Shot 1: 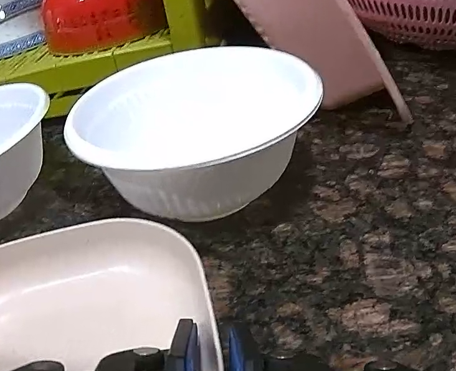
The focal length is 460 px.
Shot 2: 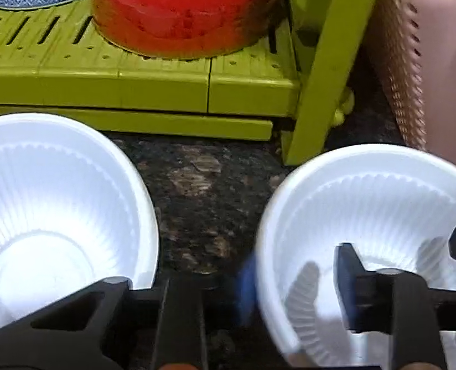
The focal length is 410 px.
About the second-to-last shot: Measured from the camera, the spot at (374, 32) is 44.6 cm away.
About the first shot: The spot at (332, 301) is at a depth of 18.9 cm.
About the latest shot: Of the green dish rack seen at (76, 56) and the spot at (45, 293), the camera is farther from the green dish rack seen at (76, 56).
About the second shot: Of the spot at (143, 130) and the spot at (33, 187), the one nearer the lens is the spot at (33, 187).
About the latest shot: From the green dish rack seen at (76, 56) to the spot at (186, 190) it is 10.2 cm.
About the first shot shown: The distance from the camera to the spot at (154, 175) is 18.8 cm.
